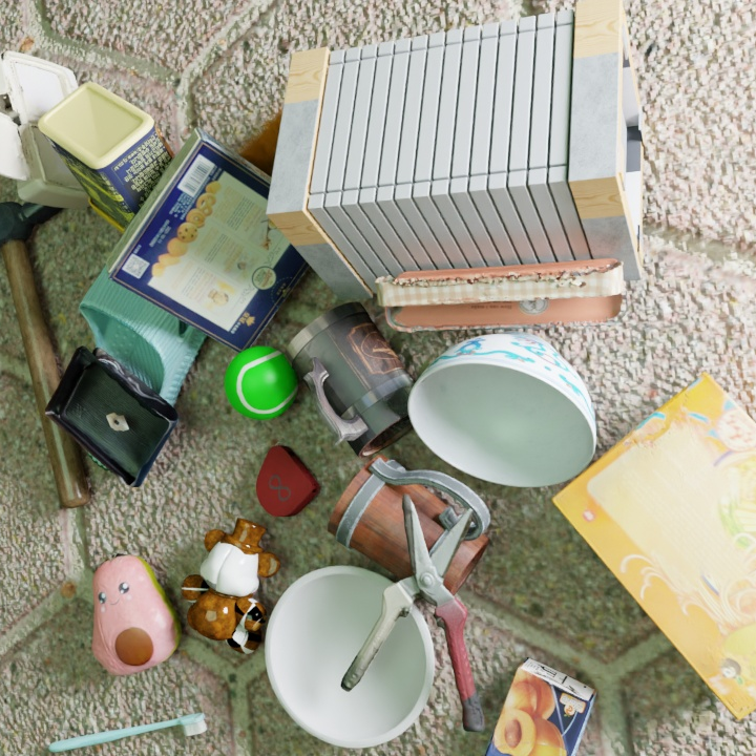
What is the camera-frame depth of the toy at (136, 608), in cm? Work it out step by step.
Edges: (132, 555), (132, 674)
Physical size across the view ≈ 11.1 cm
Size in the image = 674 - 555 = 119 px
Focal length ≈ 960 px
Distance from the camera = focal length * physical size / size in the image = 960 * 11.1 / 119 = 89.5 cm
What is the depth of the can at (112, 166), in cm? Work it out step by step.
Edges: (72, 92), (146, 199)
Physical size across the view ≈ 11.8 cm
Size in the image = sqrt((146 - 72)^2 + (199 - 92)^2) = 130 px
Distance from the camera = focal length * physical size / size in the image = 960 * 11.8 / 130 = 87.1 cm
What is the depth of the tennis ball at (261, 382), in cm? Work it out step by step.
Edges: (224, 382), (298, 382)
Physical size across the view ≈ 6.5 cm
Size in the image = 298 - 224 = 74 px
Distance from the camera = focal length * physical size / size in the image = 960 * 6.5 / 74 = 84.3 cm
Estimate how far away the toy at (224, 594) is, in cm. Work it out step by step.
Edges: (242, 518), (214, 640)
Physical size across the view ≈ 11.2 cm
Size in the image = sqrt((242 - 214)^2 + (640 - 518)^2) = 125 px
Distance from the camera = focal length * physical size / size in the image = 960 * 11.2 / 125 = 86.0 cm
